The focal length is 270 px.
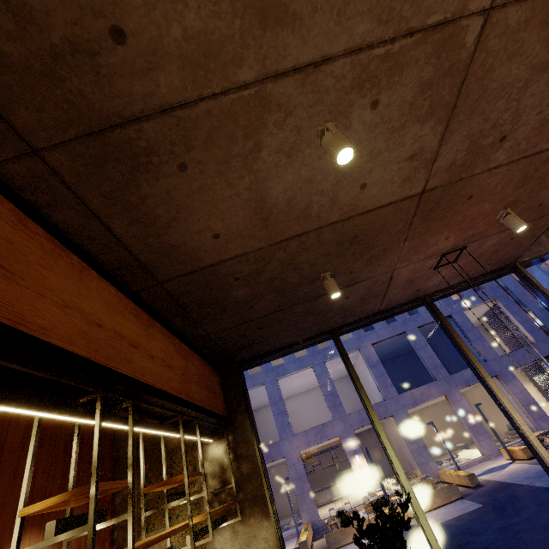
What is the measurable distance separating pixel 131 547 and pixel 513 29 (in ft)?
14.6

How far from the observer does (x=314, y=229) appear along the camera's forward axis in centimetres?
295

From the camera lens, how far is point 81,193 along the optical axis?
6.28ft

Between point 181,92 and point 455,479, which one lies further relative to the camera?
point 455,479

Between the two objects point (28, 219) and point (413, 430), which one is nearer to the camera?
point (28, 219)

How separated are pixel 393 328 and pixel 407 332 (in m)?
1.10

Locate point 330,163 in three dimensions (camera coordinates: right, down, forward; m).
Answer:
(0.48, -0.95, 2.35)

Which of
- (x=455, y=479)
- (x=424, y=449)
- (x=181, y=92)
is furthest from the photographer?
(x=424, y=449)

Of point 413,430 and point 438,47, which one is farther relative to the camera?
point 413,430

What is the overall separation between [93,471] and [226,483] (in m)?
3.24

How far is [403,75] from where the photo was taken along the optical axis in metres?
1.95

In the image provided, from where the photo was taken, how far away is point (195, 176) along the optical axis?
2066mm

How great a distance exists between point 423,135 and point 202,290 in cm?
268

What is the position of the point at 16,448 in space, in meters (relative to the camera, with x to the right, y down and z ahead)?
(-3.07, 2.07, 3.27)

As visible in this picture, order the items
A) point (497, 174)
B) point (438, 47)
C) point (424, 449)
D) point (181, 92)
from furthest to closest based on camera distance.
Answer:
point (424, 449) > point (497, 174) > point (438, 47) > point (181, 92)

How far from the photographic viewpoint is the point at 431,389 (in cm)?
1950

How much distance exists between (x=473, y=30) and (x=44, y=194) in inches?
122

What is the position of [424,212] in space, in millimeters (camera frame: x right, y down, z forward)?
(1804, -750, 3309)

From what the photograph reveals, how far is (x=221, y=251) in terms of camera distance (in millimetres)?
2785

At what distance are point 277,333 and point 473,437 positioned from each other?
807 inches

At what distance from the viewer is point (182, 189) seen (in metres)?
2.12

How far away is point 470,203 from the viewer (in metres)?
3.46

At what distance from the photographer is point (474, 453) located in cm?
1914
